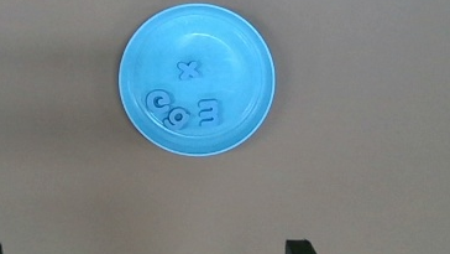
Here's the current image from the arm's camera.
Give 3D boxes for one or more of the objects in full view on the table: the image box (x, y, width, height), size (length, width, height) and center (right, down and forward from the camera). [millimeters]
1. blue plastic plate: [119, 4, 155, 152]; [192, 191, 19]; [-36, -59, 617] mm

